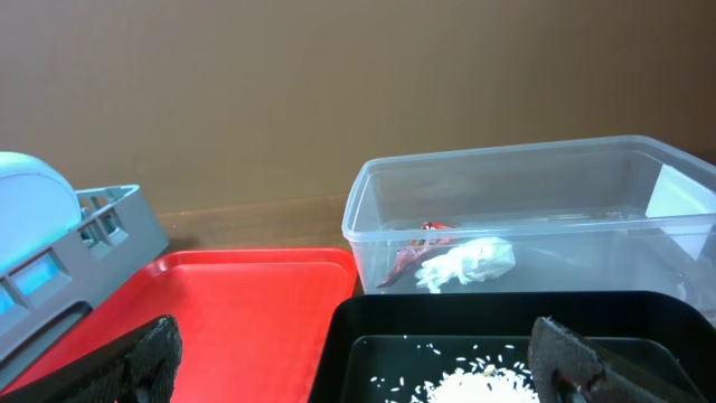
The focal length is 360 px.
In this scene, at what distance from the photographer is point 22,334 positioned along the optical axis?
0.355m

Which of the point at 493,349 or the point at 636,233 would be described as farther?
the point at 493,349

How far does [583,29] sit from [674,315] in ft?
1.307

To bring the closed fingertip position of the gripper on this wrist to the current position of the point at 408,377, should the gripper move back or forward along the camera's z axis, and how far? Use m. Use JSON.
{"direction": "forward", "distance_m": 0.194}

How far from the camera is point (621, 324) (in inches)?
11.34

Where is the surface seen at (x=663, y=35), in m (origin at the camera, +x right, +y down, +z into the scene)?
(0.418, -0.223, 0.486)

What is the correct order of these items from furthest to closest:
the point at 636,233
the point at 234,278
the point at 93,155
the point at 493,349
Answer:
1. the point at 93,155
2. the point at 234,278
3. the point at 493,349
4. the point at 636,233

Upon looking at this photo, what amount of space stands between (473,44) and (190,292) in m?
0.503

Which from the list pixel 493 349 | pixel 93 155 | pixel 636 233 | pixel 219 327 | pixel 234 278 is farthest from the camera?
pixel 93 155

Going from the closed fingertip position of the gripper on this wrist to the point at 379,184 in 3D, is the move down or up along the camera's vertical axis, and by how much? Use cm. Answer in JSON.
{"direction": "up", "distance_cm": 5.5}

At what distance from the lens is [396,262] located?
1.019 ft

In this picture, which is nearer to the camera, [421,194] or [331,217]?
[421,194]

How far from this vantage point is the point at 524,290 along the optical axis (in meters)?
0.314

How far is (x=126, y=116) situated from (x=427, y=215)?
52.8cm

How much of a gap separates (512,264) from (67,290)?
46.4cm

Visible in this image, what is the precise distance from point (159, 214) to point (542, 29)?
706 mm

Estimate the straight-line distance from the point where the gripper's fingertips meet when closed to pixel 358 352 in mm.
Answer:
247

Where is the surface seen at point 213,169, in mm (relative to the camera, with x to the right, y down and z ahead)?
(-251, -55, 642)

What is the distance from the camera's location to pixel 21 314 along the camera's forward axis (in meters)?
0.357

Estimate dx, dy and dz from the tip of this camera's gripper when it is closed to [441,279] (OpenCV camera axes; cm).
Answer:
(7.6, 3.4, 22.2)

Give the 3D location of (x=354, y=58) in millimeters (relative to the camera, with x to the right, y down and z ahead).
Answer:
(-1, -210, 538)

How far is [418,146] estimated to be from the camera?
589 mm

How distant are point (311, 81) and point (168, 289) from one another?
1.165 feet

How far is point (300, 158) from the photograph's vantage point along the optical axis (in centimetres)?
61.7

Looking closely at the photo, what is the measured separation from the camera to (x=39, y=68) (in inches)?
23.19

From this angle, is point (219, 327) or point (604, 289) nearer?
point (604, 289)

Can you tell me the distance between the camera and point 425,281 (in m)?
0.321
